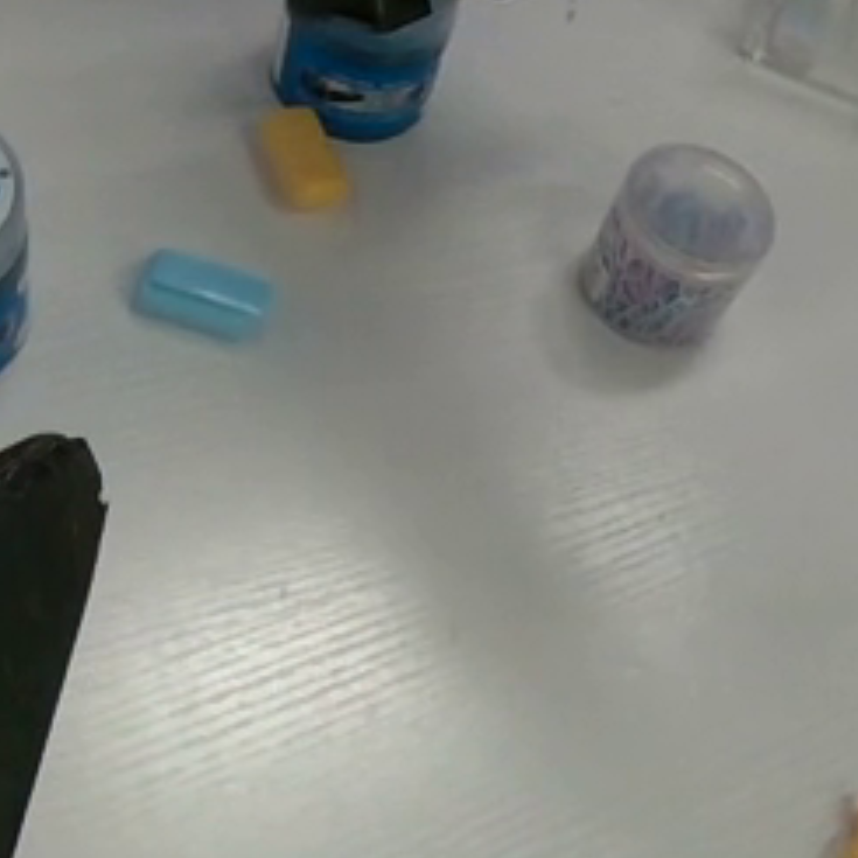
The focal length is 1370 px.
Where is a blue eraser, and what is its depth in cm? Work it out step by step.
Position in the image: (197, 292)
Endpoints: (140, 277), (268, 313)
Span in pixels = √((268 - 140)² + (313 - 277)²) = 133 px
Physical span ≈ 4.4 cm
Distance from the camera = focal length × physical span / span in pixels = 1370 × 4.4 / 133 = 45.3 cm
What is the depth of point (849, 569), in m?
0.489
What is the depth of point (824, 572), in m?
0.485
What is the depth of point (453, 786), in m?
0.405
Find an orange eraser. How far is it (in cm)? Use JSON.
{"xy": [306, 169], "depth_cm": 49.8}
